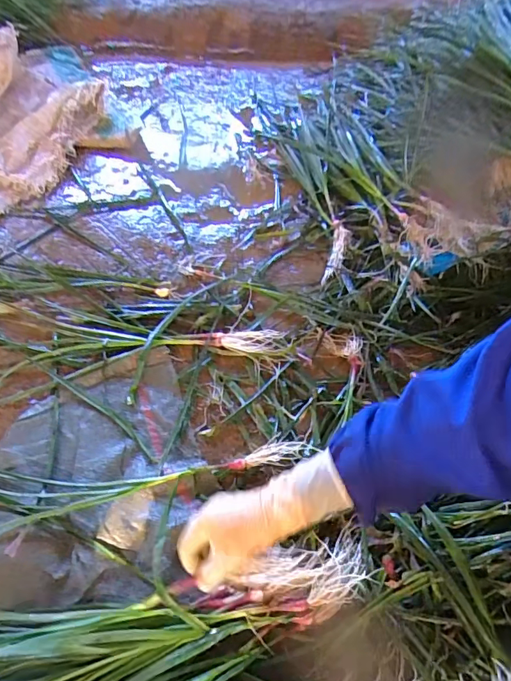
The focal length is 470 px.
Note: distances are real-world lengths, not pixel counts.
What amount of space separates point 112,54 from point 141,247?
0.62 meters

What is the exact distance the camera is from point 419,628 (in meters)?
0.45

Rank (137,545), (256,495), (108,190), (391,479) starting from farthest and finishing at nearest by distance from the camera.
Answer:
(108,190)
(137,545)
(256,495)
(391,479)

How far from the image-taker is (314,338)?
2.313 feet

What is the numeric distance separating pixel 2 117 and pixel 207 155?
416 millimetres

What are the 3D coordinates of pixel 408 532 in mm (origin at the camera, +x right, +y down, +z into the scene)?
(168, 211, 493)

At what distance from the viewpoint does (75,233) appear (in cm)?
87.2

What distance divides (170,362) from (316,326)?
0.22 meters

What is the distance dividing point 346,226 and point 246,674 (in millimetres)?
681

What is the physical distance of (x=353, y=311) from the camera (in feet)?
2.38

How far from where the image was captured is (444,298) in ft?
2.37

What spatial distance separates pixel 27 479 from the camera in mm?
591

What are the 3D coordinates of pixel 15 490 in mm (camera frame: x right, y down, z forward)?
(-300, 188, 581)

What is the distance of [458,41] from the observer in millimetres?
815

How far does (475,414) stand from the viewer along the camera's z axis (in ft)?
1.15

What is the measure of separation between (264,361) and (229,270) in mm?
191

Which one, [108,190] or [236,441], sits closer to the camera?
[236,441]

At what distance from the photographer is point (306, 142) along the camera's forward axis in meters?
0.99

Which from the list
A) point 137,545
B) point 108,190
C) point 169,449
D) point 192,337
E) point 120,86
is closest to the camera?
point 137,545

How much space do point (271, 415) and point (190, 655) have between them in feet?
1.03

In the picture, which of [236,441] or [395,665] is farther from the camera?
[236,441]

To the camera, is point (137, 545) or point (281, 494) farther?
point (137, 545)

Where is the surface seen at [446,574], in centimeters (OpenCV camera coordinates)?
(19.3, 23.5, 44.6)
